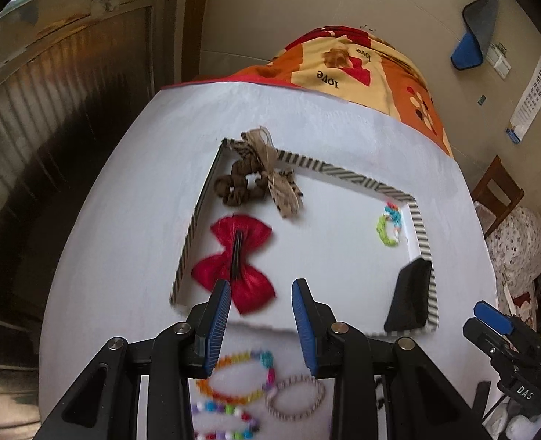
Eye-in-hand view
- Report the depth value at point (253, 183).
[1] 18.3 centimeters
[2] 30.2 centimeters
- 2
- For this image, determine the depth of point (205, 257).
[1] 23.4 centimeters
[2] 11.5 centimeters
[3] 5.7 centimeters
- 1
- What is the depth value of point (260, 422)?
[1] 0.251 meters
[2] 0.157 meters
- 2
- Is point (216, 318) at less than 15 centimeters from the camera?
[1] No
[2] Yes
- 2
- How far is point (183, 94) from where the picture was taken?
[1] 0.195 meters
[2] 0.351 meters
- 2
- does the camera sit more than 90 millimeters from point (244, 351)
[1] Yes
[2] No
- 1
